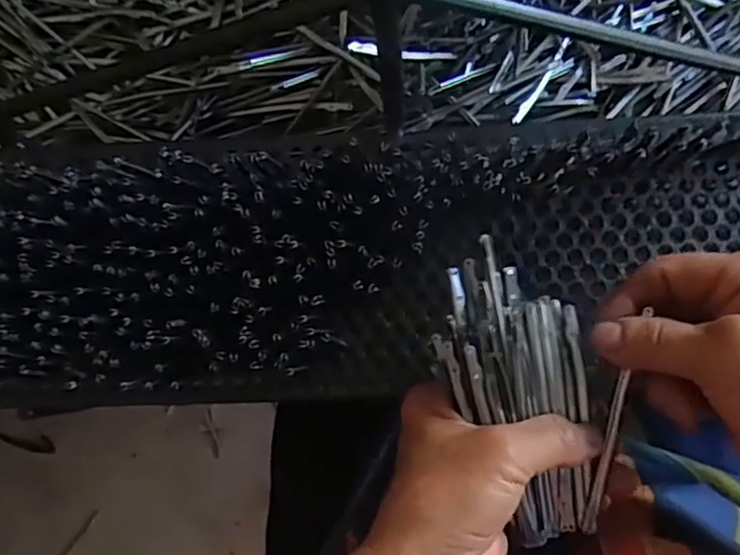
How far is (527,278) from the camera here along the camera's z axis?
1.131 feet

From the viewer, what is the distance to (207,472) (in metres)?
0.974

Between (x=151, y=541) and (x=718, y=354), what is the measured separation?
3.145 ft

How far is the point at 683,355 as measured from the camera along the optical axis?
25.9 centimetres

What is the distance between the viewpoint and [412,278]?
34.4cm

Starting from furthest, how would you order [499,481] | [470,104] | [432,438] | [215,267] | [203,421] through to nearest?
[203,421]
[470,104]
[215,267]
[432,438]
[499,481]

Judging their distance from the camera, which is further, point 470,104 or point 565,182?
point 470,104

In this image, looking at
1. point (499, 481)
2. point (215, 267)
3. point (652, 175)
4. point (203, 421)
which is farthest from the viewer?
point (203, 421)

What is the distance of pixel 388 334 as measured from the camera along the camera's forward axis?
0.343 meters

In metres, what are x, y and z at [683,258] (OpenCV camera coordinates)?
(0.136, -0.007, 0.280)

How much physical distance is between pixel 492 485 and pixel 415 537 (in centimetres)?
3.7

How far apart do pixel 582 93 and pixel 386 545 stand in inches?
12.15

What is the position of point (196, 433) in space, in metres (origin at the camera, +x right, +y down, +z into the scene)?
(-0.269, 0.243, 0.968)

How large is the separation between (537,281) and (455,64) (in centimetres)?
14.6

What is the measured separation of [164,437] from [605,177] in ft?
2.699

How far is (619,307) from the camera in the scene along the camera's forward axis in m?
0.290

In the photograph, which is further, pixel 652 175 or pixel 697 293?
pixel 652 175

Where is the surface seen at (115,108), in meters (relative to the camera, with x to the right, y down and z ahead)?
(-0.164, -0.107, 0.417)

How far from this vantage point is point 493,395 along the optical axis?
0.279 m

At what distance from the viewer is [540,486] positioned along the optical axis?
0.286m

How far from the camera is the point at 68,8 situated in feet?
1.375

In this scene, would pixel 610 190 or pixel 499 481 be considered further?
pixel 610 190

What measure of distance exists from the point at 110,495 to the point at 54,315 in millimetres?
794
